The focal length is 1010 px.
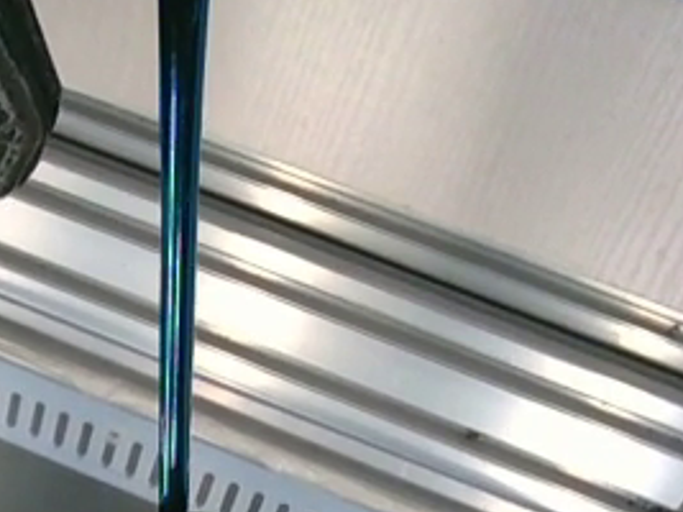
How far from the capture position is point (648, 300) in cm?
35.6

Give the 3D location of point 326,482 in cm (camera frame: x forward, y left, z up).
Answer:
(39.5, 0.6, -9.0)

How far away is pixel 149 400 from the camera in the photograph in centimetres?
39.6

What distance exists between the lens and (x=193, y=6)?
13.1cm

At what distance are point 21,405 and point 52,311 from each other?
48 millimetres

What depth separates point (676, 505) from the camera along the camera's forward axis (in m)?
0.378

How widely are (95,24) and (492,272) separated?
162mm

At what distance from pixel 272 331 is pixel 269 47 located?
10.3cm

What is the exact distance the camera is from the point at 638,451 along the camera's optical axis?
373 mm

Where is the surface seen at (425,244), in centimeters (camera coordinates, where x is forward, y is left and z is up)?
(36.1, -2.8, 0.3)

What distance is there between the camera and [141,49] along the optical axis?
1.157 feet

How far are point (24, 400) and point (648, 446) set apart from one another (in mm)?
245

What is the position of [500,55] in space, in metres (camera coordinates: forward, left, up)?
(0.336, -0.048, 0.062)

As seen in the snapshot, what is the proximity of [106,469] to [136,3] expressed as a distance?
0.619ft

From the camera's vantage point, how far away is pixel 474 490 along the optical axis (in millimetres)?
387

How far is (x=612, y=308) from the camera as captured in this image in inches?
14.14

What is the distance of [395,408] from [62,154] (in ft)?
0.517

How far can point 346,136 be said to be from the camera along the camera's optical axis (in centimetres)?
35.2
